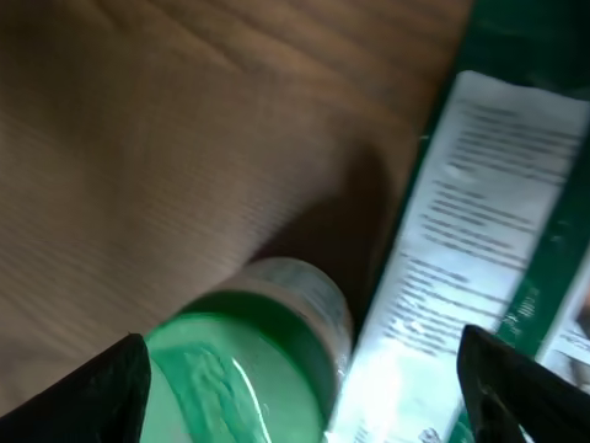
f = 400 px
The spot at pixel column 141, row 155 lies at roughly 0.205 meters from the camera.
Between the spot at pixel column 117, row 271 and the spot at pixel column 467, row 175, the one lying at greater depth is the spot at pixel column 117, row 271.
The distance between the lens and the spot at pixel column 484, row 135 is 0.155 meters.
